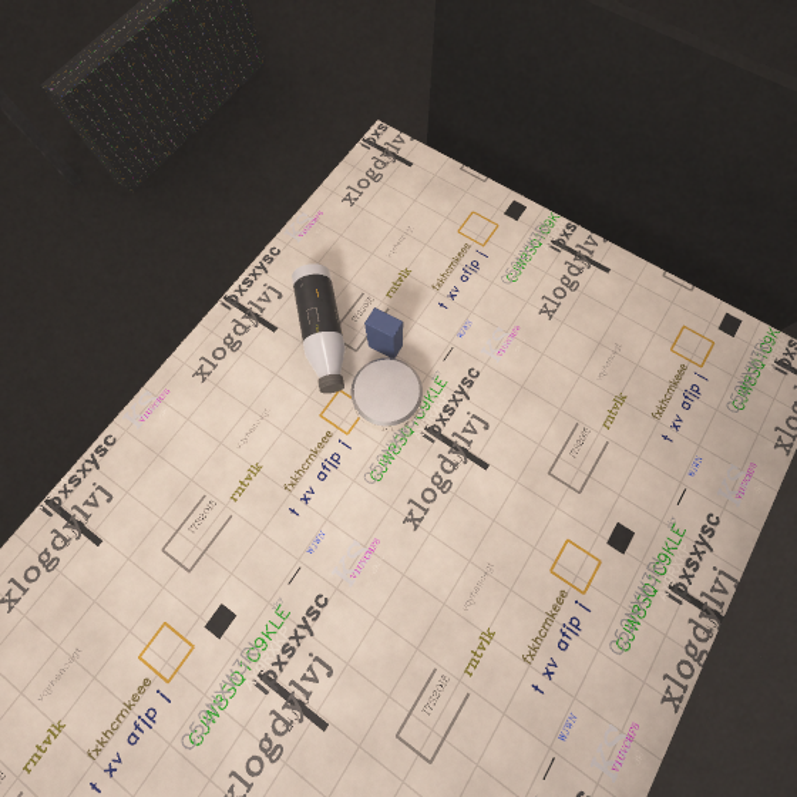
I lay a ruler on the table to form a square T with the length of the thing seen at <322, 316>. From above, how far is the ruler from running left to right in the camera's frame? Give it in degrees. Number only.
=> 11
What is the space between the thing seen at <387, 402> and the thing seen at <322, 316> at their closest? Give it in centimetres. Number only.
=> 1
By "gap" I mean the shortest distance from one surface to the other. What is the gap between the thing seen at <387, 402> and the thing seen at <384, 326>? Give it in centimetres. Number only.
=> 1
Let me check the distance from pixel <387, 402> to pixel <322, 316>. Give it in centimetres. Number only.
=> 13
